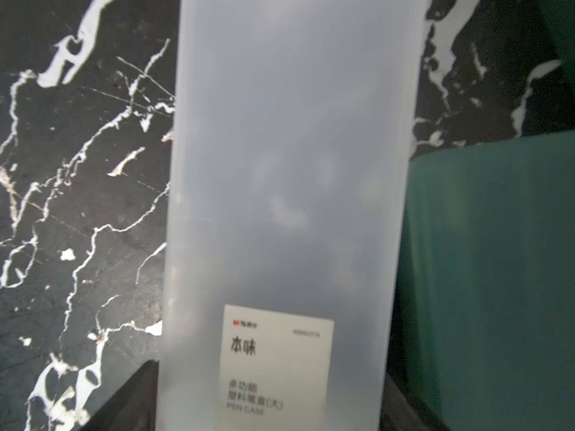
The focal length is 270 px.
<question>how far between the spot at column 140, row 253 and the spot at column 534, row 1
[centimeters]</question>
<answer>approx. 16.6 centimeters</answer>
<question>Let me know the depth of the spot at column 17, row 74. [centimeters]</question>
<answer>approx. 10.3 centimeters</answer>
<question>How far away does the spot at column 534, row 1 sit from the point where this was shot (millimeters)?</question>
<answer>approx. 102 millimeters</answer>
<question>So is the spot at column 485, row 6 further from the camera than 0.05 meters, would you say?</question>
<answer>yes</answer>
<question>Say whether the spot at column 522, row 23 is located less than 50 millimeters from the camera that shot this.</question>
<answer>no</answer>
